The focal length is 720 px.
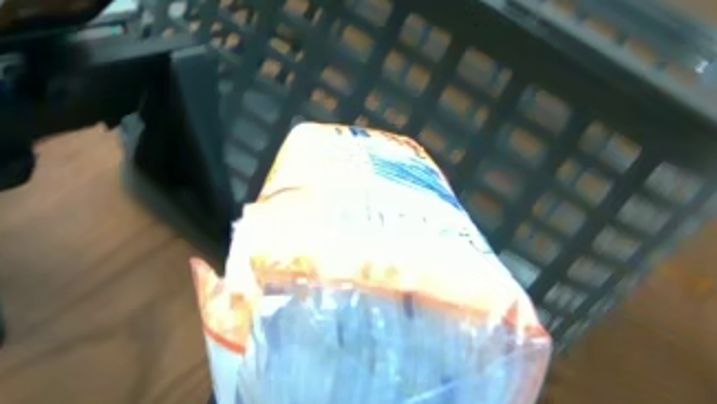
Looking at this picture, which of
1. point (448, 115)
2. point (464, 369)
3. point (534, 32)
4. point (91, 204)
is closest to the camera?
point (464, 369)

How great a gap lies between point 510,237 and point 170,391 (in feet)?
0.708

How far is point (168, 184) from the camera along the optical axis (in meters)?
0.308

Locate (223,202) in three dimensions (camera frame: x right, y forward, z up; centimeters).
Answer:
(-5.3, 28.1, 0.0)

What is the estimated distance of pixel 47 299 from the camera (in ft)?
1.430

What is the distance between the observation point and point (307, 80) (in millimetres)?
419

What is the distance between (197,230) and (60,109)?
2.87 inches

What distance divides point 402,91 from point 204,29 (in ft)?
0.440

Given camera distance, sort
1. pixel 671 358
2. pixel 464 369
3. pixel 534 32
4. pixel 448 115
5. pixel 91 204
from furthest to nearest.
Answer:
pixel 671 358 > pixel 91 204 > pixel 448 115 > pixel 534 32 > pixel 464 369

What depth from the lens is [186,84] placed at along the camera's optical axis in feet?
0.933

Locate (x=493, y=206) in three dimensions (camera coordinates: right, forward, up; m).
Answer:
(0.075, 0.407, -0.002)

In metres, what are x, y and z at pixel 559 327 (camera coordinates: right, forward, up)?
(0.116, 0.431, -0.072)

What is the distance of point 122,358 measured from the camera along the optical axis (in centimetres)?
42.7

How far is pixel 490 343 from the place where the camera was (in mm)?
68

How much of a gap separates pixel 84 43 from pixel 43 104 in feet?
0.095

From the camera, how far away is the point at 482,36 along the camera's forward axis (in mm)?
365

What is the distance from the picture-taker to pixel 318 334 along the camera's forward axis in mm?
66

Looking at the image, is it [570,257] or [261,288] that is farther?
[570,257]

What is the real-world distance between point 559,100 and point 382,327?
0.322m

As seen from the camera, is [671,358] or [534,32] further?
[671,358]

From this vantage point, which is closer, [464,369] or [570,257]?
[464,369]

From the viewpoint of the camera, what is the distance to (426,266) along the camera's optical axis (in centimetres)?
7.2

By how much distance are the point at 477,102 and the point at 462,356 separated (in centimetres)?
32.8
